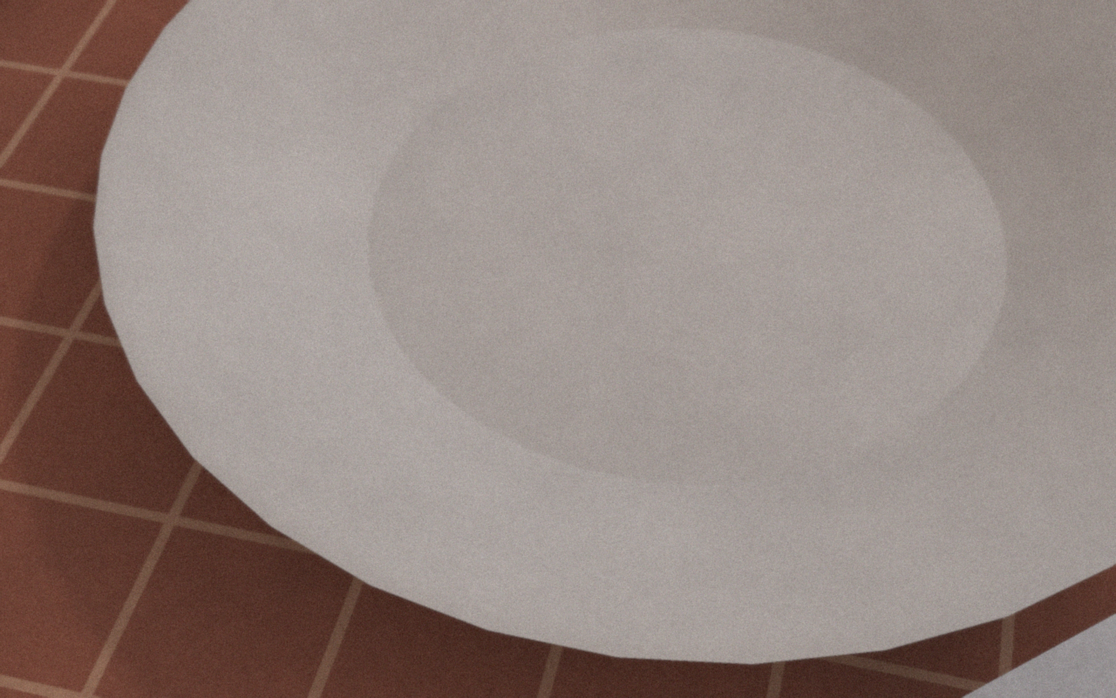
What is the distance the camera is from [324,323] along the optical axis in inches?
10.42

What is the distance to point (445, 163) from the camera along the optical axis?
29.6 cm

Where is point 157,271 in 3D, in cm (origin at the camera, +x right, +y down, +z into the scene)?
(-6.5, -1.2, 25.5)

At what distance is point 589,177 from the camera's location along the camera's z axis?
0.293 meters

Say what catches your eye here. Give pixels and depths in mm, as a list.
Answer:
- plate [640,304]: 272 mm

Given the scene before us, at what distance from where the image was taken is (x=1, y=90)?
12.48 inches

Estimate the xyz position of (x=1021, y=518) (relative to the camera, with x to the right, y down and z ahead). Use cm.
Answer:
(6.6, 2.4, 22.7)

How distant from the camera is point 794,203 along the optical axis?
0.288m

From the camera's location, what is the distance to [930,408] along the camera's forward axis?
0.257 metres

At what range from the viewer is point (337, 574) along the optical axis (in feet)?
0.794

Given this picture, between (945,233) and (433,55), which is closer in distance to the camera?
(945,233)

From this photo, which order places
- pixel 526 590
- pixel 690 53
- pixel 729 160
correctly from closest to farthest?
pixel 526 590 < pixel 729 160 < pixel 690 53

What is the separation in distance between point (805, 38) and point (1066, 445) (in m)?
0.113

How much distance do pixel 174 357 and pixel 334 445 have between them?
28 mm

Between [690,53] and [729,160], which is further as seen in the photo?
[690,53]

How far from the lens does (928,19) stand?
0.313m

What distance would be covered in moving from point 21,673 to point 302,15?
0.136m

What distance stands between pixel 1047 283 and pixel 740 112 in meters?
0.069
